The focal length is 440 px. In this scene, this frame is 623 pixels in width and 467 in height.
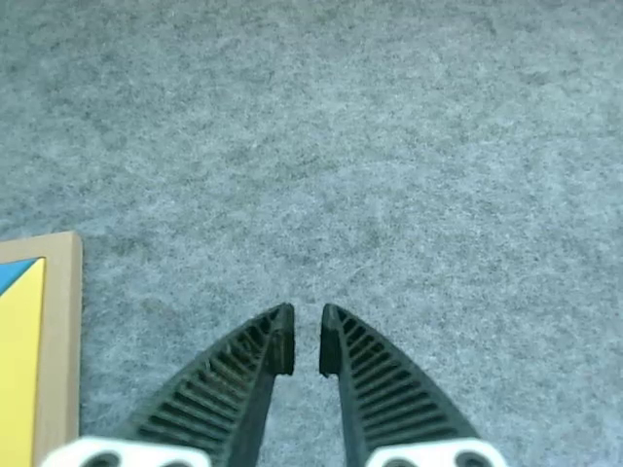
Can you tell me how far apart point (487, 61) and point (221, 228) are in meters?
0.16

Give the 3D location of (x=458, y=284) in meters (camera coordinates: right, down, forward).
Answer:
(0.054, 0.020, 0.174)

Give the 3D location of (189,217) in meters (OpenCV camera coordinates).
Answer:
(-0.056, -0.007, 0.186)

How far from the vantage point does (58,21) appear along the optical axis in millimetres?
234

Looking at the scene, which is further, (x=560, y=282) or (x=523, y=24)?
(x=523, y=24)

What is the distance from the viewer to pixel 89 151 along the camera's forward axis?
19.9cm

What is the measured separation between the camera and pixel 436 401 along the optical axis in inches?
3.47

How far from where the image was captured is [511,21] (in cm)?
24.4

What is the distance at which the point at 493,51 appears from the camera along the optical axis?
233 millimetres

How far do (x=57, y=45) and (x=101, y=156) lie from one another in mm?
78

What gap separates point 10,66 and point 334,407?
0.23 meters

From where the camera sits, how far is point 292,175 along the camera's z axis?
196 mm

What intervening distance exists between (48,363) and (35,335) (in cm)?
1.2

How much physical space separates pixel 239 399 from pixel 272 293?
8.4 cm

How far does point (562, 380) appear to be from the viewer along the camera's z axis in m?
0.16

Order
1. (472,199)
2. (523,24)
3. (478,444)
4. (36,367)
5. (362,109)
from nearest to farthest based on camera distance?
(478,444) → (36,367) → (472,199) → (362,109) → (523,24)

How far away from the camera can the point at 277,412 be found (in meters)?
0.15

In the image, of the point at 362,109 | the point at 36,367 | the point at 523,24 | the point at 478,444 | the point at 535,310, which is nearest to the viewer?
the point at 478,444

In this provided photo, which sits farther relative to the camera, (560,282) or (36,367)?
(560,282)

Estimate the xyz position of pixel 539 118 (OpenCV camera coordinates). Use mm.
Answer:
(105, -56, 213)

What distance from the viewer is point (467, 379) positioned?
0.523 feet

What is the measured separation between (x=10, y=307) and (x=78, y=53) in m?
0.14

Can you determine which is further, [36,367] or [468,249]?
[468,249]
